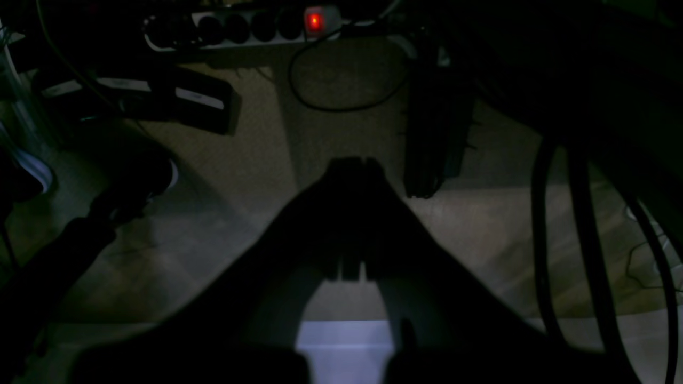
Give the depth of the spot at 84,196 relative to the camera.
Looks like 78.6 cm.
Estimate depth: the spot at 200,135.
Close to 66.6 cm.
Measure how far the spot at 564,292 and the power strip at 315,21 are from each other.
~113.9 cm
I need to know which is nearer the camera, the power strip at 315,21 or the spot at 564,292.
That would be the power strip at 315,21.
How far off is the spot at 512,190 from whoever took this picture?
Estimated at 74.8 cm.
How far away from the viewer does the spot at 341,64 sit?
It's about 56.4 cm away.
I'm wondering how far the spot at 512,190 is from the spot at 341,64.
About 53.3 cm.
How far are the spot at 84,196 and the spot at 599,209 from each other?
~143.7 cm
